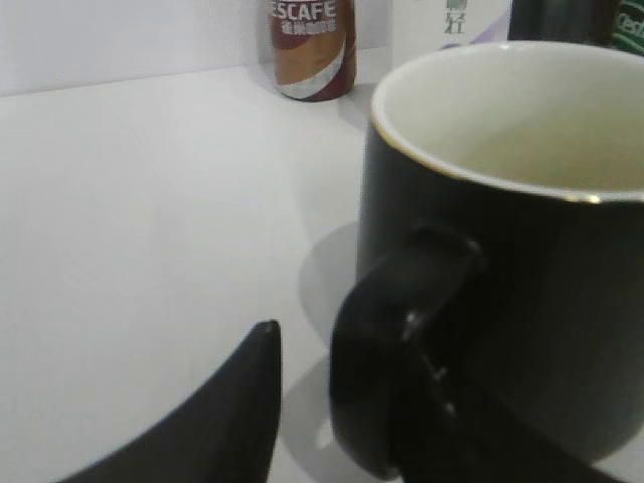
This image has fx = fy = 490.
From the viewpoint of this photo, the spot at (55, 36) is 35.7 cm away.
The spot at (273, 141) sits 29.1 cm from the camera.
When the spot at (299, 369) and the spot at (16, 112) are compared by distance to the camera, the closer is the spot at (299, 369).
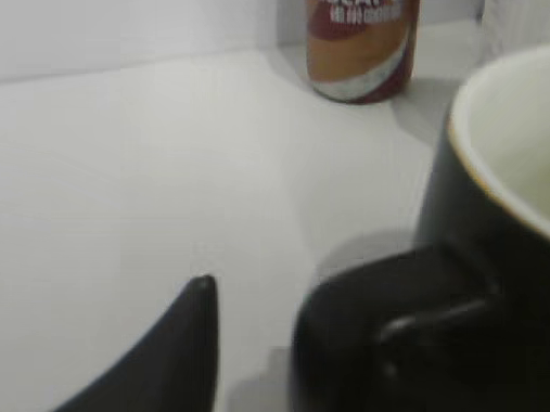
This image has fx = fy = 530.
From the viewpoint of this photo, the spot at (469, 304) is 9.0 cm away.
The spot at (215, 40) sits 33.3 cm from the camera.
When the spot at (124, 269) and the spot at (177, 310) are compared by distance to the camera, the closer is the spot at (177, 310).
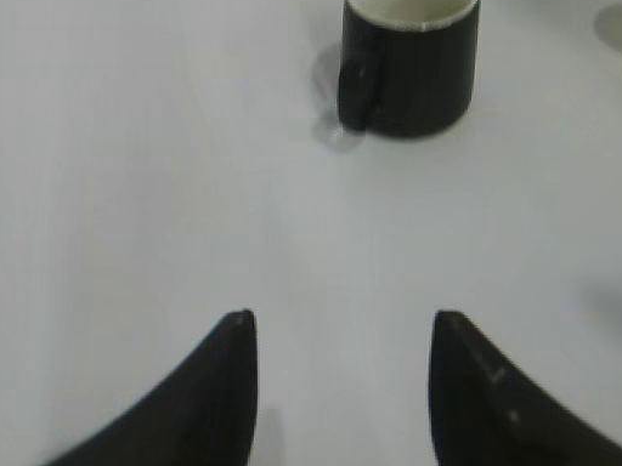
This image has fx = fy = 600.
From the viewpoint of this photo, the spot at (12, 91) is 44.8 cm away.
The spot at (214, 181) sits 38.1 cm from the camera.
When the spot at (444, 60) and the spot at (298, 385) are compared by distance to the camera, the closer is the spot at (298, 385).
